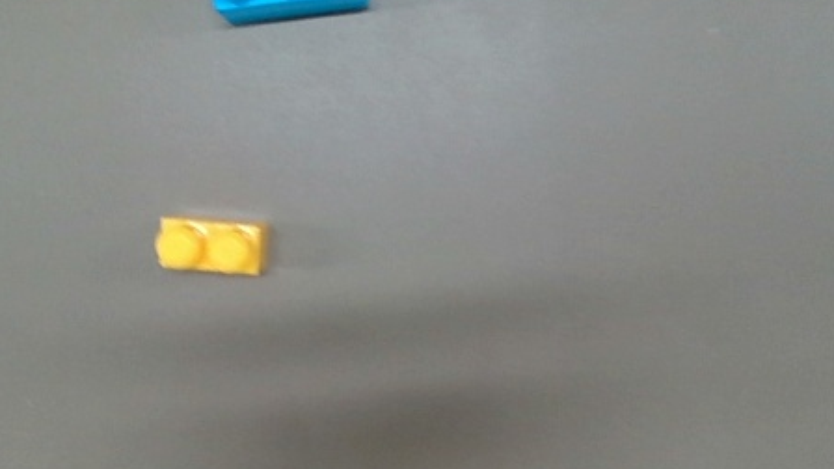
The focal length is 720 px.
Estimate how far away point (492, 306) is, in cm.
50.1
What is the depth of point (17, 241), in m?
0.496
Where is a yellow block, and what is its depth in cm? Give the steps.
Position in the image: (192, 242)
Endpoints: (155, 241), (264, 250)
Size in pixels = √((264 - 155)² + (250 - 241)²) = 109 px
Actual size ≈ 6.8 cm
Depth = focal length · actual size / size in pixels = 720 · 6.8 / 109 = 44.9 cm
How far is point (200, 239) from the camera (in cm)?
45.2
